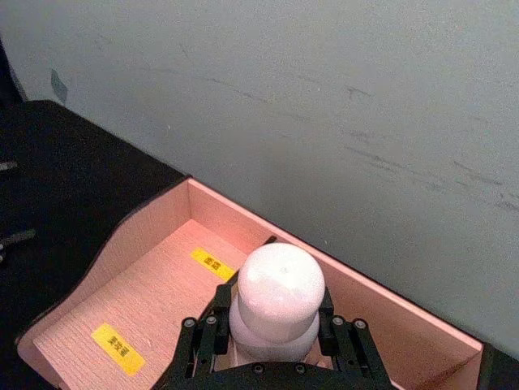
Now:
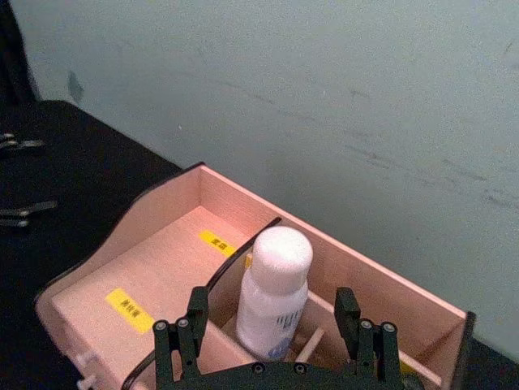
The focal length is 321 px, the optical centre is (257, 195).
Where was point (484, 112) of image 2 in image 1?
[501, 111]
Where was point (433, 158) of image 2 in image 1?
[442, 160]
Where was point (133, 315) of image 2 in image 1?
[121, 354]
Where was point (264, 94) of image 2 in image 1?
[254, 92]
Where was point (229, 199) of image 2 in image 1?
[221, 214]
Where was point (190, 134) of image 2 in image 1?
[180, 134]
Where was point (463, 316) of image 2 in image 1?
[478, 348]
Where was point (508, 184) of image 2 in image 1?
out of view
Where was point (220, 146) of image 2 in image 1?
[211, 147]
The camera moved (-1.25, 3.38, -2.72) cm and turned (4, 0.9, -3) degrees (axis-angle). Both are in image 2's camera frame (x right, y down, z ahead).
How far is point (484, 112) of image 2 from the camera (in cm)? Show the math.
Same point in image 1: (501, 111)
Lens distortion: small
With the camera's turn undone = (501, 111) rotated by (-4, -0.9, 3) degrees = (493, 148)
Parallax in y = 148 - 112 = 36 px
Pixels from centre = 148 - 195 = -47 px
Depth = (focal length * move down - pixels from centre * move ahead) / parallax = (321 * 3.38 - (-47) * (-2.72)) / 36 = (1084.98 - 127.84) / 36 = 957.14 / 36 = 26.6 cm
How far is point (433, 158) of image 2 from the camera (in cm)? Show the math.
Same point in image 1: (442, 160)
Lens distortion: small
With the camera's turn undone = (442, 160) rotated by (-4, -0.9, 3) degrees = (436, 192)
Parallax in y = 192 - 158 = 34 px
Pixels from centre = 192 - 195 = -3 px
Depth = (focal length * move down - pixels from centre * move ahead) / parallax = (321 * 3.38 - (-3) * (-2.72)) / 34 = (1084.98 - 8.16) / 34 = 1076.82 / 34 = 31.7 cm
